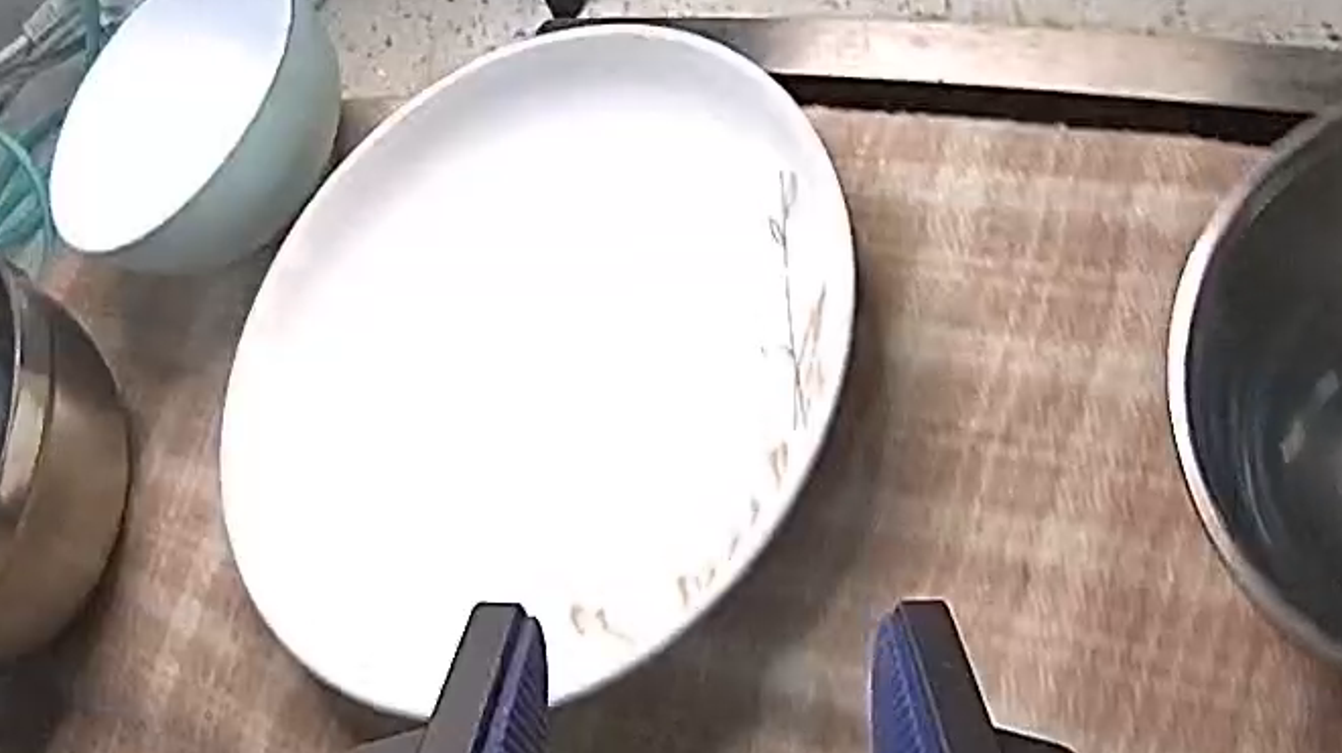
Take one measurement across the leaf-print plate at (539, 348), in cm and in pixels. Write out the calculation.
True size ≈ 17.9 cm
Edges: (366, 706), (713, 42)
Size in pixels = √((713 − 366)² + (706 − 42)²) = 749 px
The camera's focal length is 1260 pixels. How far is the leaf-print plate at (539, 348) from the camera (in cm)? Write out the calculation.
Depth = focal length × true size / size in pixels = 1260 × 17.9 / 749 = 30.1 cm
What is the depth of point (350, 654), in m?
0.278
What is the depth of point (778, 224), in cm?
29.8
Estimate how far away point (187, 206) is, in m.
0.334
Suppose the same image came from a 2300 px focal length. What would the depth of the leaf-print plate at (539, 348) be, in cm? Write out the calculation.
Depth = focal length × true size / size in pixels = 2300 × 17.9 / 749 = 55.0 cm
